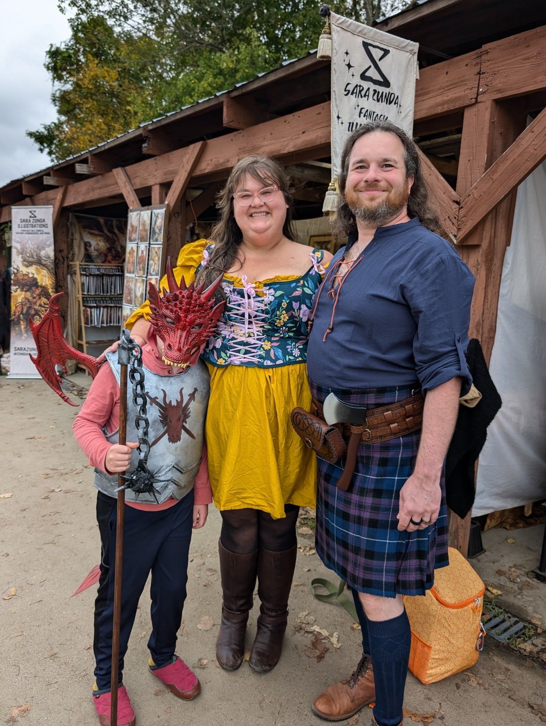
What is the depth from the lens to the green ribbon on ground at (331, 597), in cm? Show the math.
Edges: (312, 580), (357, 621)
Real size across the line of sight ≈ 34.8 cm
Size in the image = sqrt((357 - 312)^2 + (621 - 580)^2) = 61 px
Focal length ≈ 480 px
Depth = focal length * real size / size in the image = 480 * 34.8 / 61 = 273.8 cm
